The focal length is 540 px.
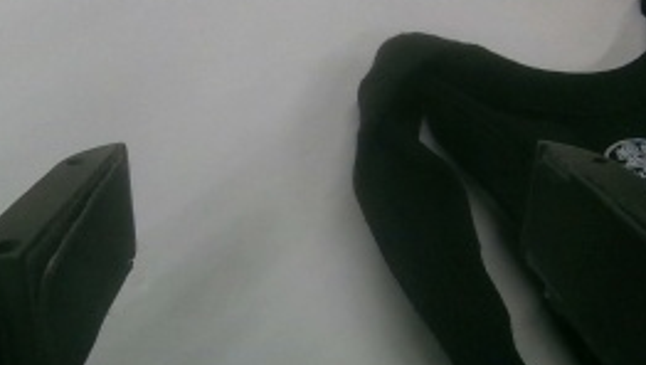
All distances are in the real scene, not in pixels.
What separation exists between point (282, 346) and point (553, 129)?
119 millimetres

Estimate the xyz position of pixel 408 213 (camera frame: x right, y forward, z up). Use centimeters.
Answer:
(2.5, 16.6, -0.9)

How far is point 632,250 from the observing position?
0.255 feet

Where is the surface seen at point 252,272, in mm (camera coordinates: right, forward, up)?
(-20, 152, -25)

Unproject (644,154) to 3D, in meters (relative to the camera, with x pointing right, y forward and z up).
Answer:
(0.111, 0.195, 0.010)

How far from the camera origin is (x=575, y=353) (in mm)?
171

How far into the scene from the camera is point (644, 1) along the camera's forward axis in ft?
0.785

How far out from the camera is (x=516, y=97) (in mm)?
189

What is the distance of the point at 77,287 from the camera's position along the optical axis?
7.6 cm

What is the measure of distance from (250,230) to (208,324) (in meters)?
0.029

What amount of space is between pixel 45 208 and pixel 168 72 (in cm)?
10.5

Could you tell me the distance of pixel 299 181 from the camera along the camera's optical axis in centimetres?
16.7

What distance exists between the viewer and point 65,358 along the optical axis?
0.238ft

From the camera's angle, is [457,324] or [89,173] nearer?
[89,173]

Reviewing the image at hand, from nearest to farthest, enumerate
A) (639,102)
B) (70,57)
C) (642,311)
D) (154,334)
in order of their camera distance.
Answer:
(642,311) < (154,334) < (70,57) < (639,102)

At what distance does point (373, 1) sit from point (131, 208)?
139mm

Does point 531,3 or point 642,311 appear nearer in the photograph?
point 642,311

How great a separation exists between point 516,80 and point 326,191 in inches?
3.13

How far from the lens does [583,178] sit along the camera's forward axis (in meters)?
0.088

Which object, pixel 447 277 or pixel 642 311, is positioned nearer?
pixel 642 311

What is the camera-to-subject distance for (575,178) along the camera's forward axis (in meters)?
0.089

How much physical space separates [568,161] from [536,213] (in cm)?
1.1

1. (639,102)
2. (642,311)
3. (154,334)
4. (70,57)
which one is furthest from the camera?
(639,102)
